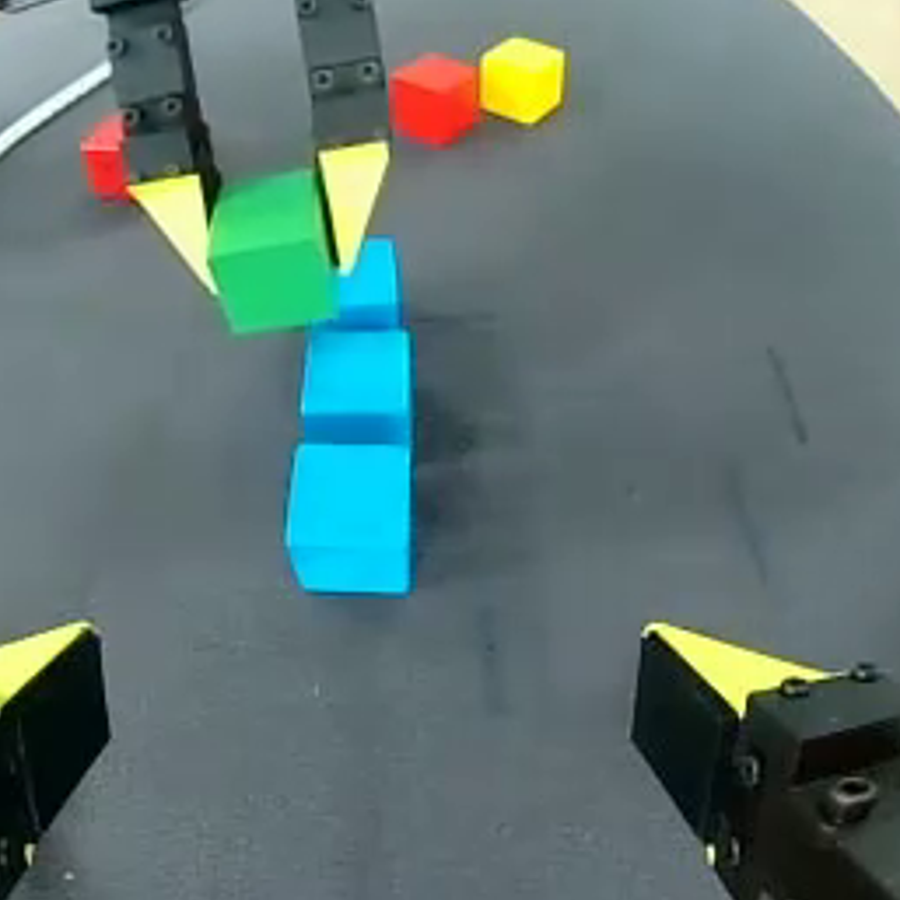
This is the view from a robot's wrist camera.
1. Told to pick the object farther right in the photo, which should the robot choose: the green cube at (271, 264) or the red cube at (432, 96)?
The red cube.
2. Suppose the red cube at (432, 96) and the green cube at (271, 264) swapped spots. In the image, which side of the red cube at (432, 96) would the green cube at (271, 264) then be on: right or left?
Right.
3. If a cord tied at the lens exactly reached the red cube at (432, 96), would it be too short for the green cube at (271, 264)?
No.
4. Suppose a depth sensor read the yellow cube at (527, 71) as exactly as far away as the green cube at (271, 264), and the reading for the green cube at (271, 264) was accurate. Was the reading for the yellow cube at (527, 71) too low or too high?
Too low.
